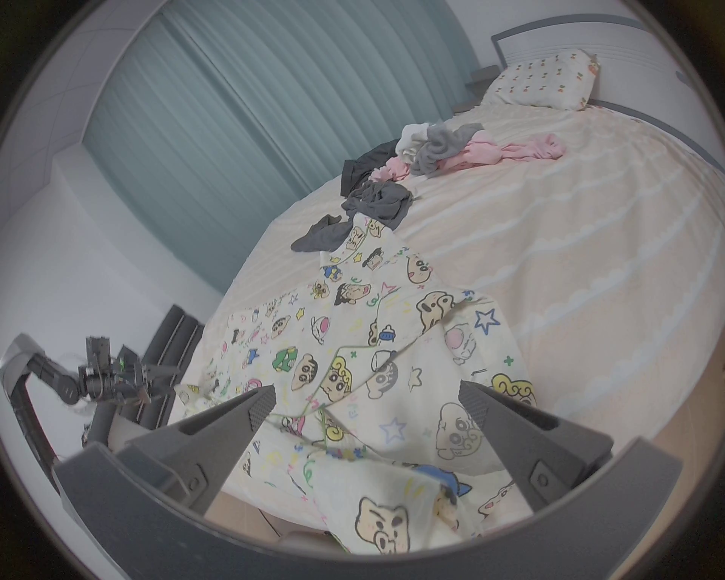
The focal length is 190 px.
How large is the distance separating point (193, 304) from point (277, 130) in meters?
1.90

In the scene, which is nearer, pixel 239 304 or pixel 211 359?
pixel 211 359

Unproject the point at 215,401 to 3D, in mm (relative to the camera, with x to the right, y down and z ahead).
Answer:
(-279, 213, 287)

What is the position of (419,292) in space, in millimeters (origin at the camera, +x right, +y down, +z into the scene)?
(62, 3, 204)

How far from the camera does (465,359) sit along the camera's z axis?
15.0 cm

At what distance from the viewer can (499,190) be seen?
265 millimetres

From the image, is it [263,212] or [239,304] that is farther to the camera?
[263,212]

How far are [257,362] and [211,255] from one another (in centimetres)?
206.3

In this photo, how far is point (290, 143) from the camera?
1181 mm

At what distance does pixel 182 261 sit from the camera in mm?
1686

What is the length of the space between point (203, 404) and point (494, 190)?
26.29 inches

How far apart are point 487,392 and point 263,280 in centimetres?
63.7

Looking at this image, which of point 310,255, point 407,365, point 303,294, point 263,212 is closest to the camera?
point 407,365

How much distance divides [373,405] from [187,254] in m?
2.46

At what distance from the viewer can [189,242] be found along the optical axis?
1.58 meters

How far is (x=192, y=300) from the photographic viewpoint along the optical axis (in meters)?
1.71

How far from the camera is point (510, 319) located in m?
0.15

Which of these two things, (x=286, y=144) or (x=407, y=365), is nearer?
(x=407, y=365)

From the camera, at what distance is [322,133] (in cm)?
116.5

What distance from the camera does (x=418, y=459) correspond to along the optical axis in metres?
0.12

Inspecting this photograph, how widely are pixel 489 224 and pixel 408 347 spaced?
208 mm

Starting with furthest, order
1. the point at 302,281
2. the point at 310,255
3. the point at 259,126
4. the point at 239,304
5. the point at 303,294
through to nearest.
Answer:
the point at 259,126 → the point at 239,304 → the point at 310,255 → the point at 302,281 → the point at 303,294

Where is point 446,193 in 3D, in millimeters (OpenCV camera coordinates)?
(164, -188, 337)
